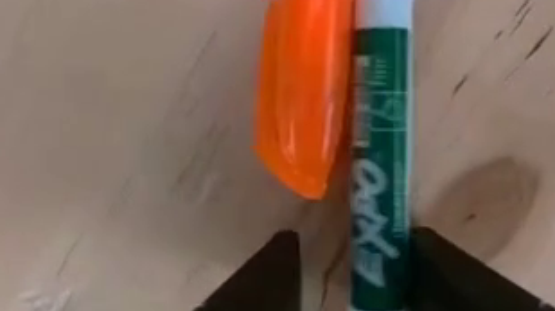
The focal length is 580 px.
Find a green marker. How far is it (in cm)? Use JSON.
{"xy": [383, 65], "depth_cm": 7.8}
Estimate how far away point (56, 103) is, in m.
0.084
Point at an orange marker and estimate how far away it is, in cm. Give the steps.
Location: (302, 88)
Edges: (268, 9), (351, 14)
Size in the image = sqrt((351 - 268)^2 + (14 - 9)^2) = 83 px
True size ≈ 1.1 cm
Depth = focal length * true size / size in the image = 580 * 1.1 / 83 = 7.7 cm
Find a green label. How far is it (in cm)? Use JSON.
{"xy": [383, 110], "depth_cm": 7.9}
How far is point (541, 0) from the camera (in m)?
0.081
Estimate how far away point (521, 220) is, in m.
0.086
